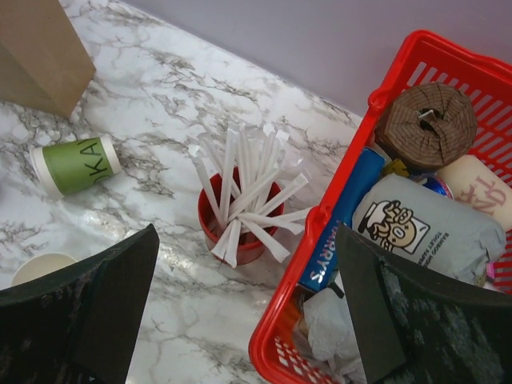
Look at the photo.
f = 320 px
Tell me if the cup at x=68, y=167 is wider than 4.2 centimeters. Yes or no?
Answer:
yes
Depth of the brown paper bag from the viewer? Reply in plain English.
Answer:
The camera sees the brown paper bag at a depth of 48.7 centimeters.
